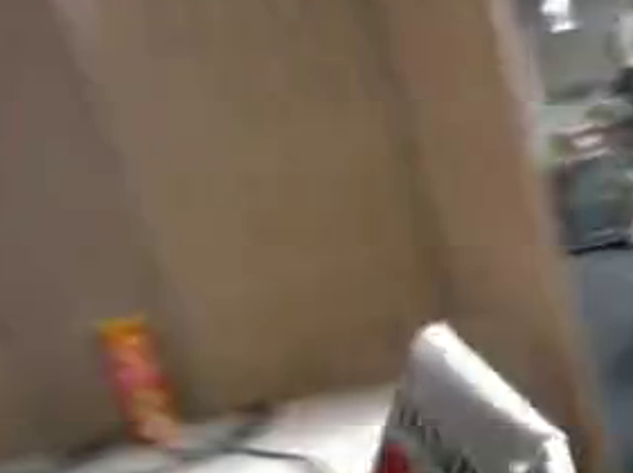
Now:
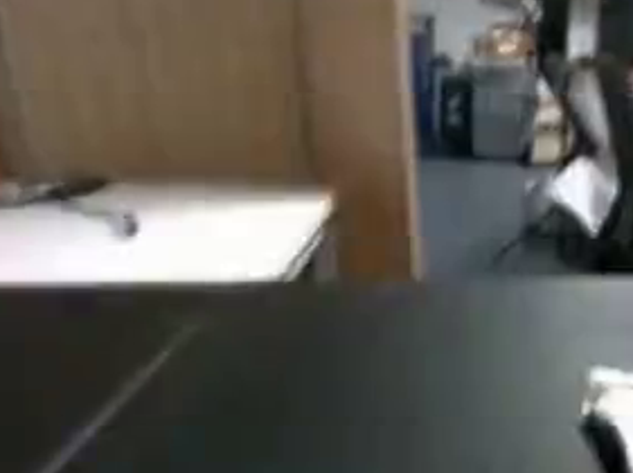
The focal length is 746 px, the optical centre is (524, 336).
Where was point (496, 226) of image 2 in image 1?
[621, 322]
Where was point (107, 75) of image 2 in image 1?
[258, 299]
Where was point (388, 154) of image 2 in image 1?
[548, 327]
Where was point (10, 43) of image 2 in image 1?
[171, 291]
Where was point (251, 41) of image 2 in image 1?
[384, 235]
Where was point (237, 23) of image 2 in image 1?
[369, 222]
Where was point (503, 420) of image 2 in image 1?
out of view
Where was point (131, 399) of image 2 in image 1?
out of view
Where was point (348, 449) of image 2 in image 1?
out of view
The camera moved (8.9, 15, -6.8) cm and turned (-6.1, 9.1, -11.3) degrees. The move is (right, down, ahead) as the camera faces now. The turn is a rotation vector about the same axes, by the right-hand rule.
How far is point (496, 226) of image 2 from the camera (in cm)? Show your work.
Match in image 1: (621, 322)
Lens distortion: small
Corrected for the turn = (621, 322) rotated by (6.1, -9.1, 11.3) degrees = (512, 251)
Shift in y = 251 - 226 = 25 px
Pixels from centre = 251 - 336 = -85 px
Depth = (focal length · move down - pixels from centre · move ahead) / shift = (746 · 15 - (-85) · (-6.8)) / 25 = (11190 - 578) / 25 = 10612 / 25 = 424.5 cm
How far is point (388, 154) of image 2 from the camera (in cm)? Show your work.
Match in image 1: (548, 327)
Lens distortion: small
Corrected for the turn = (548, 327) rotated by (6.1, -9.1, 11.3) degrees = (439, 240)
Shift in y = 240 - 154 = 86 px
Pixels from centre = 240 - 336 = -96 px
Depth = (focal length · move down - pixels from centre · move ahead) / shift = (746 · 15 - (-96) · (-6.8)) / 86 = (11190 - 652.8) / 86 = 10537.2 / 86 = 122.5 cm
